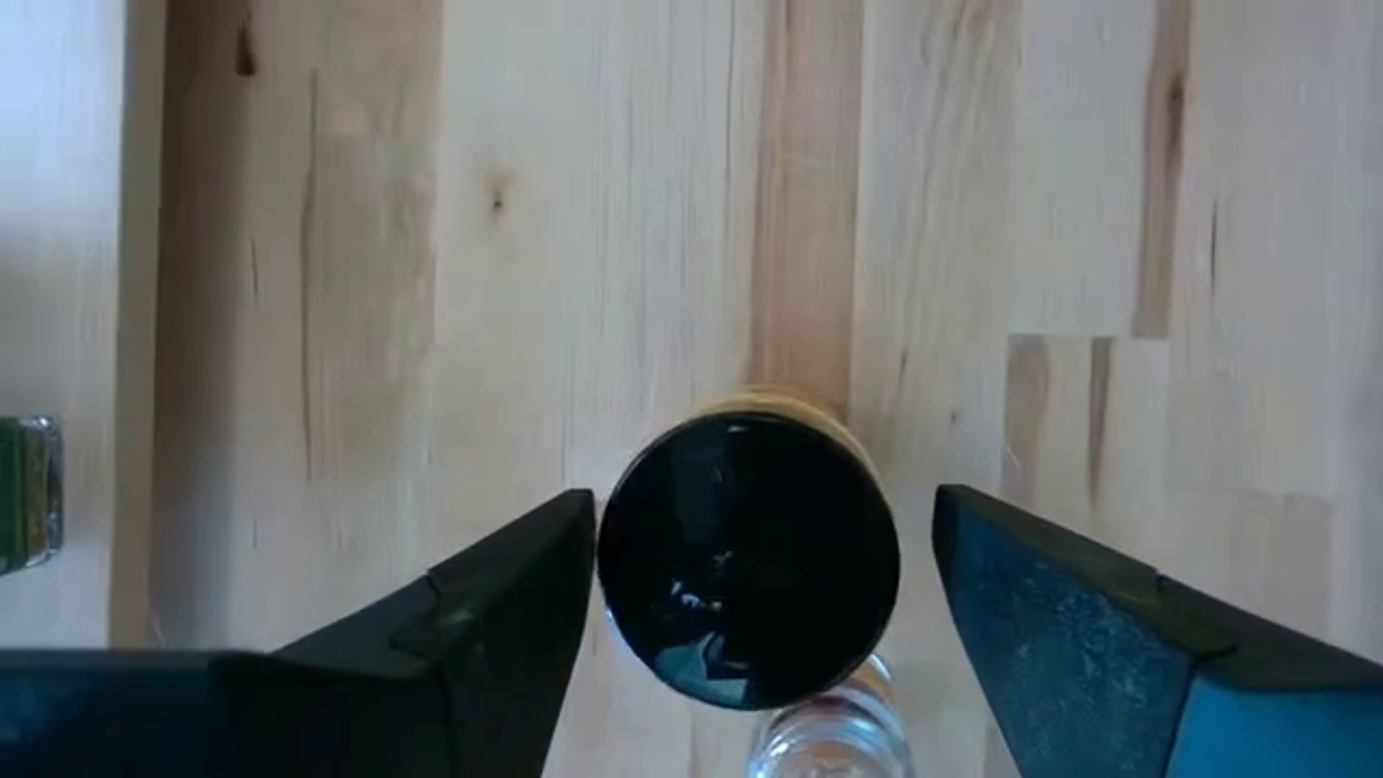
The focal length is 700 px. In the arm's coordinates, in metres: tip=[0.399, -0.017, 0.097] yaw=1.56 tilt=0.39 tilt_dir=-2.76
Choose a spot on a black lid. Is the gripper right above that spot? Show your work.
Black lid: pixel (748, 558)
Going straight down, the gripper lands at: (762, 514)
Error right in the picture ≈ -0.003 m
Error up in the picture ≈ -0.007 m
Picture right, in the arm's axes = (cos(yaw), sin(yaw)) = (cos(1.56), sin(1.56)) = (0.011, 1.000)
Picture up, in the arm's axes = (-sin(yaw), cos(yaw)) = (-1.000, 0.011)
Move = error right × picture right + error up × picture up = -0.003 × (0.011, 1.000) + (-0.007) × (-1.000, 0.011) = (0.007, -0.003) m
New position = tip + move = (0.399, -0.017) + (0.007, -0.003) = (0.406, -0.020) m
Length of the move = √(0.007² + (-0.003)²) = 0.008 m
Lined up (within 0.02 m)? 0.008 < 0.02, so yes
